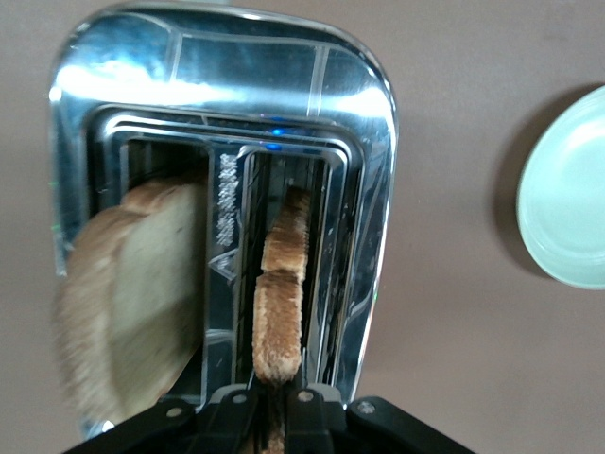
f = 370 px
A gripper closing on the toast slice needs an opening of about 1.7 cm.
